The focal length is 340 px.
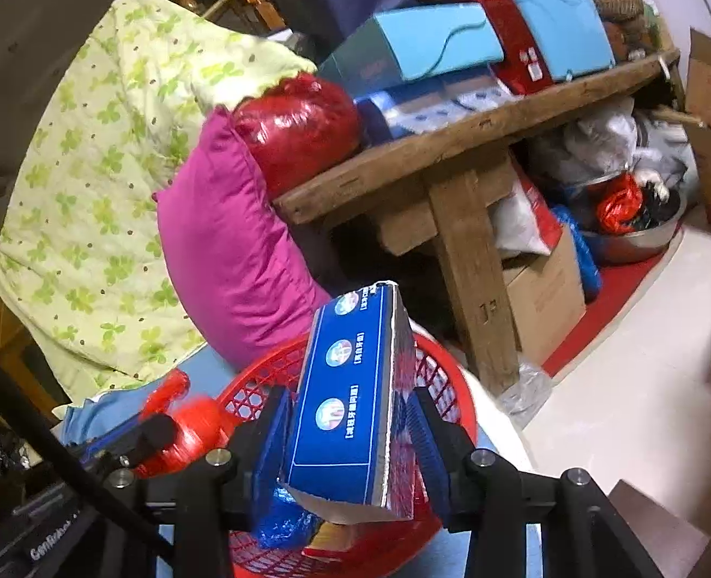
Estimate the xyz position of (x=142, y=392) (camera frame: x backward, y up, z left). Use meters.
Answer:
(-0.768, -0.285, 0.596)

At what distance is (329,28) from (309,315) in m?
0.51

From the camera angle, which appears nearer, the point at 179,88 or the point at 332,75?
the point at 332,75

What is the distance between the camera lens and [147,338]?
91.7cm

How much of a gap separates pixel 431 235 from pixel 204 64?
63.2cm

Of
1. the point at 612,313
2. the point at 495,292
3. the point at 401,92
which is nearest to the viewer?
the point at 401,92

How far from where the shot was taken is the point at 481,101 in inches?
17.60

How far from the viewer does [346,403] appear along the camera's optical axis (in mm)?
101

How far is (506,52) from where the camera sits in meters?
0.43

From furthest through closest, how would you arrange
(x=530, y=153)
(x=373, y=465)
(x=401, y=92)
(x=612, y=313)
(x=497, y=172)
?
(x=530, y=153)
(x=612, y=313)
(x=497, y=172)
(x=401, y=92)
(x=373, y=465)

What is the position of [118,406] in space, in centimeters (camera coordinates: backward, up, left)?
(-72.0, -32.0, 65.7)

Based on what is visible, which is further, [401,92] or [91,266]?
[91,266]

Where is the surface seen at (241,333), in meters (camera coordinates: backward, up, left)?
(-0.380, -0.052, 0.135)

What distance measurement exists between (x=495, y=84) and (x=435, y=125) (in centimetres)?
20.6

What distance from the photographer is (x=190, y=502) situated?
0.05 meters

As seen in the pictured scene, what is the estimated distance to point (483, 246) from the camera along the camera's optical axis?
1.711 ft

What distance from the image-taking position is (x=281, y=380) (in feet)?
1.08

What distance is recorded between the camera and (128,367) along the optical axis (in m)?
0.89

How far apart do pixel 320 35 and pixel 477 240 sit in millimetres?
480

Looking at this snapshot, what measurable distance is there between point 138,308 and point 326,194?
93.1cm

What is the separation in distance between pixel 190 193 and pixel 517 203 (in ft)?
1.83

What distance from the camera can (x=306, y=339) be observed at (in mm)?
320

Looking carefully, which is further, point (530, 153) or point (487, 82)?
point (530, 153)
